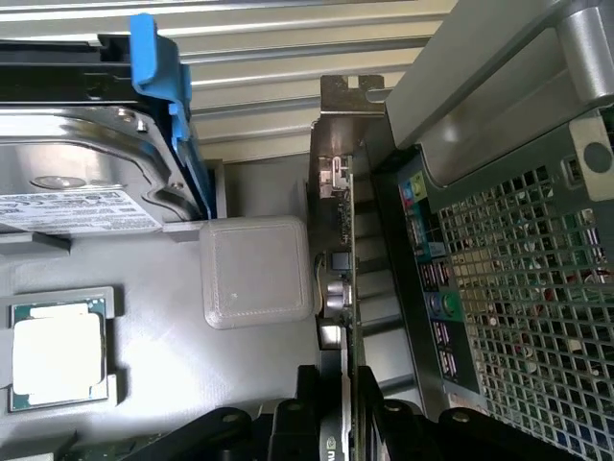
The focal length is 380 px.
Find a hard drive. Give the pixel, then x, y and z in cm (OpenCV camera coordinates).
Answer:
(78,162), at (-6.6, -2.1, 10.8)

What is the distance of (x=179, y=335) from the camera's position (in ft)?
0.724

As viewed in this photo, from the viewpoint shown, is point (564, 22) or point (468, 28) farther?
point (468, 28)

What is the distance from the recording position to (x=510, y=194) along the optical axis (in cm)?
14.9

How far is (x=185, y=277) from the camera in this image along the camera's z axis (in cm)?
22.6

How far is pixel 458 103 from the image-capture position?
0.510 feet

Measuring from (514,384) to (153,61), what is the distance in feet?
0.602

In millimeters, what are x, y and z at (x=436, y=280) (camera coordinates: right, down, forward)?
(75, 26, 216)

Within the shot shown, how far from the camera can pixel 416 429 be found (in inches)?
3.60

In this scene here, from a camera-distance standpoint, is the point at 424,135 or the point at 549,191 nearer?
the point at 549,191

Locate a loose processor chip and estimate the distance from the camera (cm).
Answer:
(58, 351), 19.8 cm

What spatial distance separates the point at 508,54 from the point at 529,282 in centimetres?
8.5

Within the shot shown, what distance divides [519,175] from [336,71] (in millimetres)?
171

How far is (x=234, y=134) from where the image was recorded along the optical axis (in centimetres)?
25.2

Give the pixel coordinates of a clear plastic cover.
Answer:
[257, 272]

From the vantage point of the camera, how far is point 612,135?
109 millimetres

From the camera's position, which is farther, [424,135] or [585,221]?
[424,135]

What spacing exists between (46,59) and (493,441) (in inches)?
5.41

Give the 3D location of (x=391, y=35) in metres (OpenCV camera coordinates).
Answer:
(0.065, -0.151, 0.283)

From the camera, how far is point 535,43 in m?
0.123
